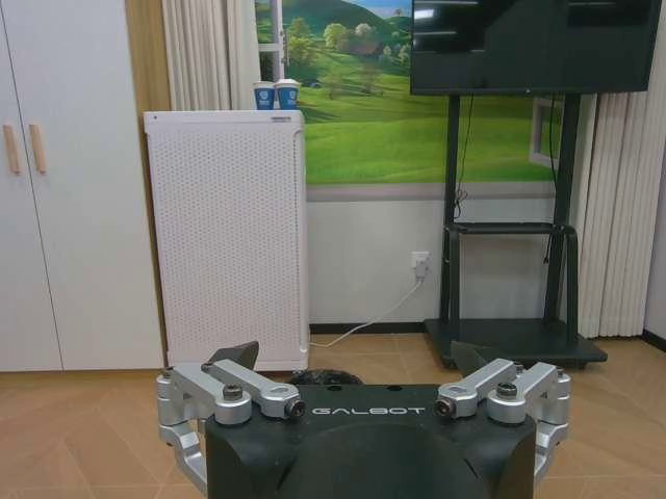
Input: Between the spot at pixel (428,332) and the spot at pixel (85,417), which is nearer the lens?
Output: The spot at pixel (85,417)
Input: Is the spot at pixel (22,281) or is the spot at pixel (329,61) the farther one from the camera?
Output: The spot at pixel (329,61)
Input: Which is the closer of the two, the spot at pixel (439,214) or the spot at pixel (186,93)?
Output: The spot at pixel (186,93)
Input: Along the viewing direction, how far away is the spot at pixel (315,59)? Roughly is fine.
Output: About 1.9 m
